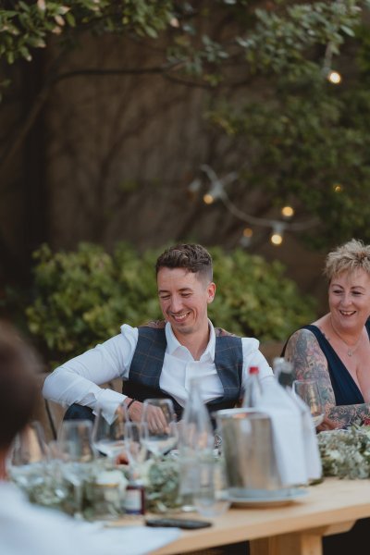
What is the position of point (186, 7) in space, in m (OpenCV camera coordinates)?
(0.01, -1.49, 10.22)

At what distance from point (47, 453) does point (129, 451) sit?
0.28 meters

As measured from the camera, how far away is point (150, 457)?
189 inches

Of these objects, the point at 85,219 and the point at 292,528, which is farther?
the point at 85,219

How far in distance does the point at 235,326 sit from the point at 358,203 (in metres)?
1.44

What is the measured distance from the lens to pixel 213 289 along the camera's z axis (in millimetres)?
6914

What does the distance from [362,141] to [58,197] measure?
3.90 meters

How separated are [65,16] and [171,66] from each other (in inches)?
56.9

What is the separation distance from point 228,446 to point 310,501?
0.96ft

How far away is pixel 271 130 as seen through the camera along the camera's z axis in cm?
1252

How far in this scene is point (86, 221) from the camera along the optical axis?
51.5 ft

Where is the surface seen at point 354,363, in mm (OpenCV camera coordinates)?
(694, 353, 7563)

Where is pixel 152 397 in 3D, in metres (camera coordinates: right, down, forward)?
(-0.12, 0.44, 6.75)

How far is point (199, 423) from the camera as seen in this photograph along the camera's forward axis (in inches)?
179

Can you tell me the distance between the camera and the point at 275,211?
15.3m

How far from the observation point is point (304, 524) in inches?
174

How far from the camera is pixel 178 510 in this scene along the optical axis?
4508mm

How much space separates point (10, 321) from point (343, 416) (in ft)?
21.8

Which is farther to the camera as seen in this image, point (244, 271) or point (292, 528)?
point (244, 271)

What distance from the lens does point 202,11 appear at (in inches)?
455

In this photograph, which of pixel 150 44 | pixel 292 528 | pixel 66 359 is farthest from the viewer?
pixel 150 44

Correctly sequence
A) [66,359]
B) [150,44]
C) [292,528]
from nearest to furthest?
[292,528], [66,359], [150,44]

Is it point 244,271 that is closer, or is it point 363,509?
point 363,509
